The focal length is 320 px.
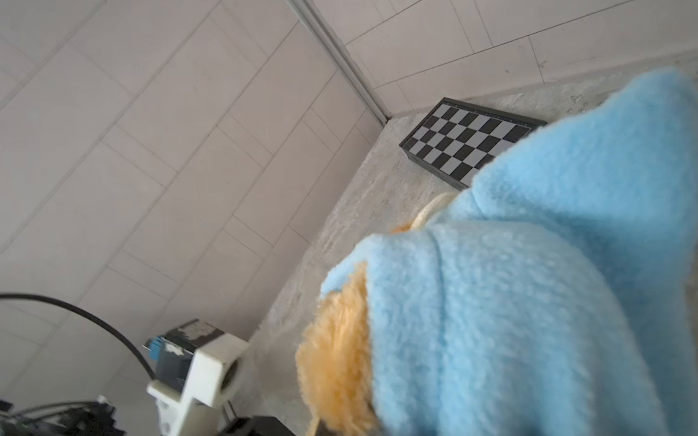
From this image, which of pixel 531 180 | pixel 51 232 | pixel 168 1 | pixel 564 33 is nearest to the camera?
pixel 531 180

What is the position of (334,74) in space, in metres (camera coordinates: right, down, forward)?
(-0.040, -0.334, 0.815)

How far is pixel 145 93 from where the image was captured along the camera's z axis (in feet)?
2.003

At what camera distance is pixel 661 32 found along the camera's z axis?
0.429m

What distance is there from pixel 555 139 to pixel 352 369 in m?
0.083

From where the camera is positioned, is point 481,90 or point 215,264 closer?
point 481,90

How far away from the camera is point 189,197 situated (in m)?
0.664

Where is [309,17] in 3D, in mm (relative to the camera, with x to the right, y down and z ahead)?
(-92, -426, 746)

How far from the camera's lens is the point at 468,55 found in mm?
614

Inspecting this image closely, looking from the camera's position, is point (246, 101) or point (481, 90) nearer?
point (481, 90)

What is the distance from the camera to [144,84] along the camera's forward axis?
61.0cm

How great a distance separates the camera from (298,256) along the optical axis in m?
0.807

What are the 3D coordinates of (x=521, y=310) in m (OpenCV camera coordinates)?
(0.042, 0.021, 0.077)

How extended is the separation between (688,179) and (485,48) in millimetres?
591

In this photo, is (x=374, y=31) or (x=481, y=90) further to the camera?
(x=374, y=31)

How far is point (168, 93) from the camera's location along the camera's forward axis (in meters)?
0.631

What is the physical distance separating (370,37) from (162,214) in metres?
0.564

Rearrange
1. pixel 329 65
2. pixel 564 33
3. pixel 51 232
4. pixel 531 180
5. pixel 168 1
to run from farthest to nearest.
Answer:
1. pixel 329 65
2. pixel 168 1
3. pixel 51 232
4. pixel 564 33
5. pixel 531 180

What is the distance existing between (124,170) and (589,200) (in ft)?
2.344

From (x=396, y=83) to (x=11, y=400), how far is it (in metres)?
0.955

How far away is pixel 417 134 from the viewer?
63.8 cm

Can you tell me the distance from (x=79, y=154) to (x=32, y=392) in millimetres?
406

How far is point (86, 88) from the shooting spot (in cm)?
56.4
